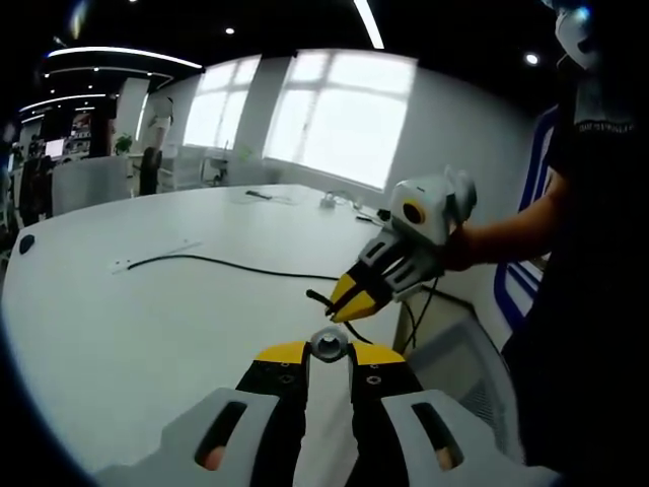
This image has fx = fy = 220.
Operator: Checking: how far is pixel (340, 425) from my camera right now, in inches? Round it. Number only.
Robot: 8
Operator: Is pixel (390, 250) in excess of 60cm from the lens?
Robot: Nope
